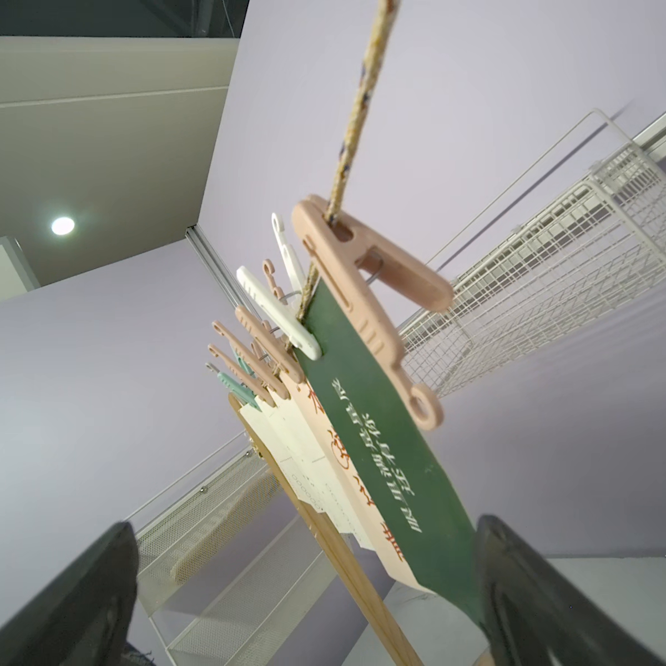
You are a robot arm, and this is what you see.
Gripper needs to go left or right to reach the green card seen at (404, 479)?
The answer is right.
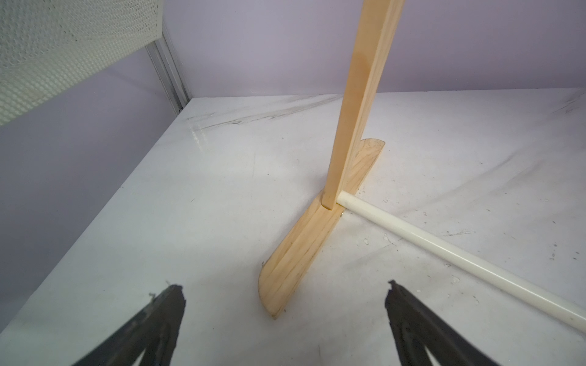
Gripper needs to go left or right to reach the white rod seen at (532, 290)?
The answer is right.
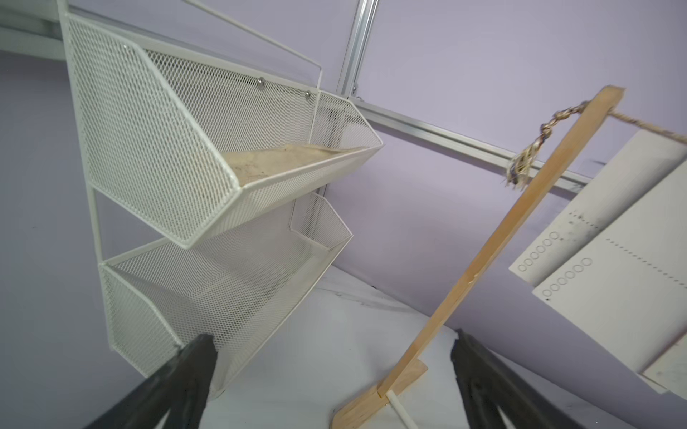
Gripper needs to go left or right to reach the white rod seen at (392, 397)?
The answer is right.
